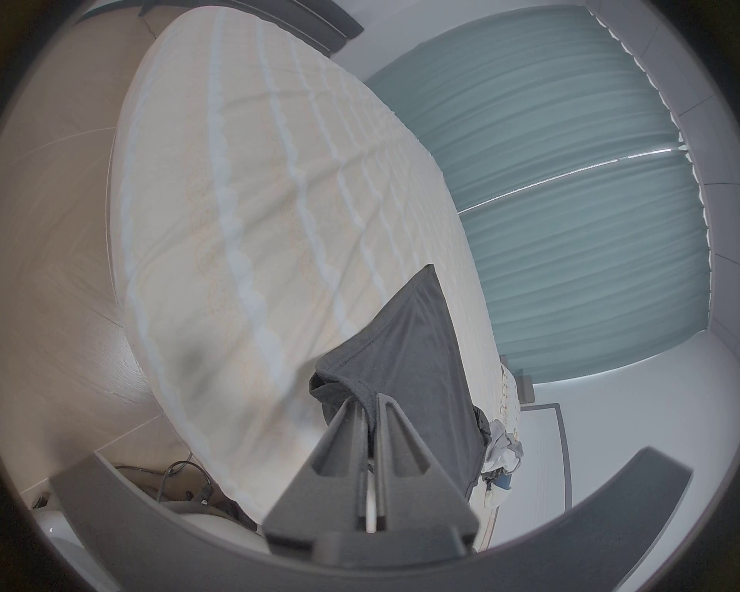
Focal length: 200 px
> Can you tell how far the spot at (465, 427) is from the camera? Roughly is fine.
approximately 0.4 m
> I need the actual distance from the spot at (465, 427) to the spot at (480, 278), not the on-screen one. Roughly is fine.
approximately 1.4 m
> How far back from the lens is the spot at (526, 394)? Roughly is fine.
approximately 1.4 m
